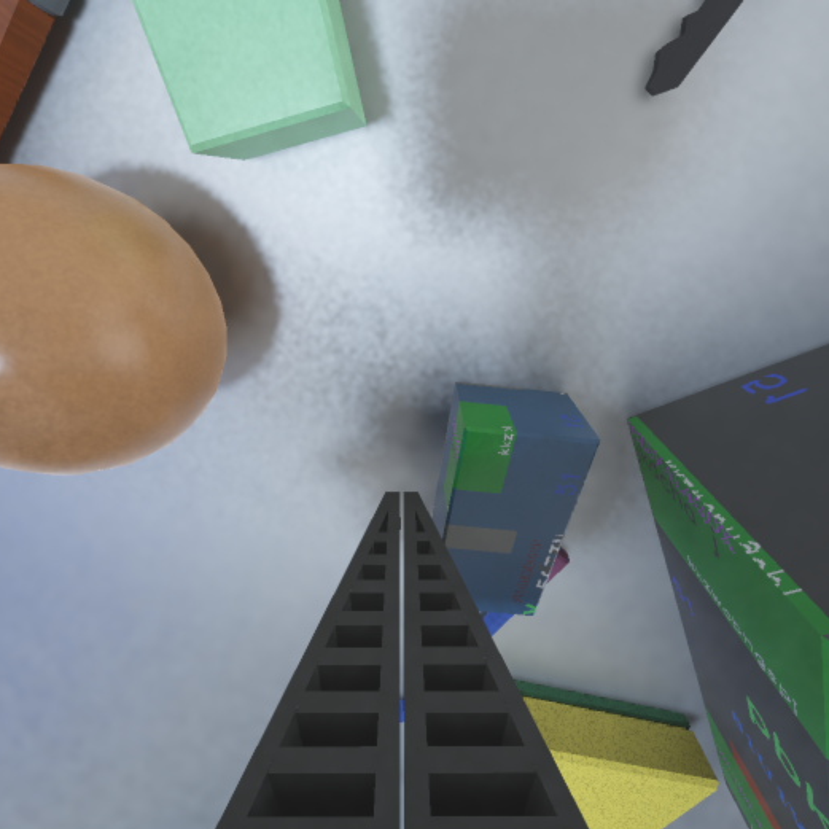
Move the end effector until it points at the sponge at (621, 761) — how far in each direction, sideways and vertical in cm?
8cm right and 12cm down should do it.
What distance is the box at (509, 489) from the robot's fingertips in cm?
About 3cm from the box at (509, 489).
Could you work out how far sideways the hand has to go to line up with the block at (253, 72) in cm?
Roughly 2cm left for the block at (253, 72).
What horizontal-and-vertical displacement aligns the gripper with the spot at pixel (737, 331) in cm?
Shift 9cm right and 4cm up.
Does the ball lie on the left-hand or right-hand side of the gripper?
Left.
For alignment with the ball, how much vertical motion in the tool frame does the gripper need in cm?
You need 6cm up.
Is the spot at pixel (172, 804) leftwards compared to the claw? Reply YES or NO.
YES
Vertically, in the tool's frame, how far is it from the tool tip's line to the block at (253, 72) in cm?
Jog 9cm up.
